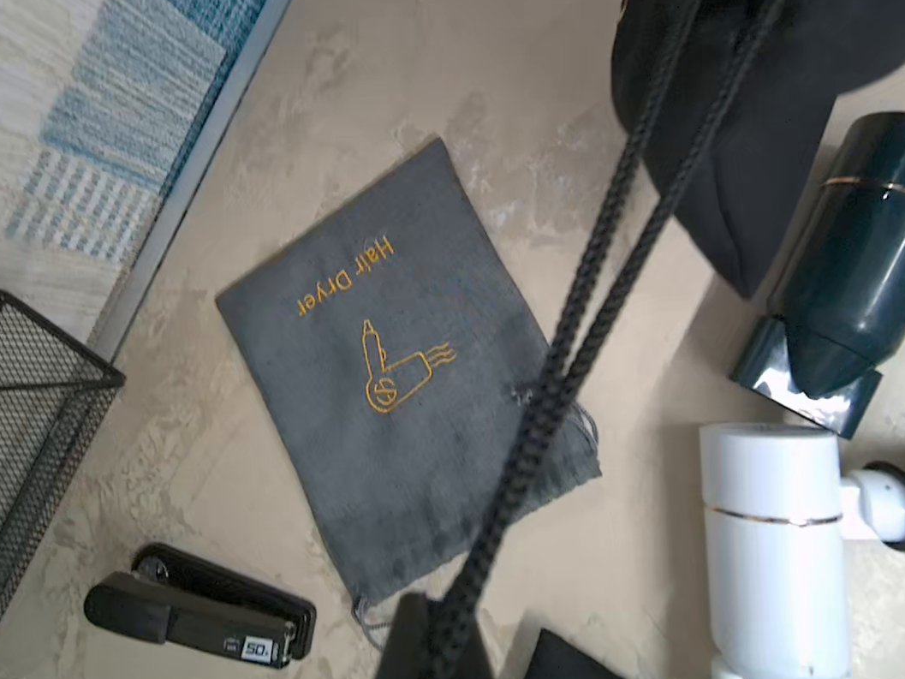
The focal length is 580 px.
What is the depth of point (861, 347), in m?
0.297
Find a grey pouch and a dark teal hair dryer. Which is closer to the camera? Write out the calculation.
Grey pouch: pixel (386, 332), depth: about 42.1 cm
Dark teal hair dryer: pixel (894, 225), depth: about 29.2 cm
Comparison: 29.2 < 42.1
Closer: dark teal hair dryer
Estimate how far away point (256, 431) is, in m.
0.445
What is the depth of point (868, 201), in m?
0.300
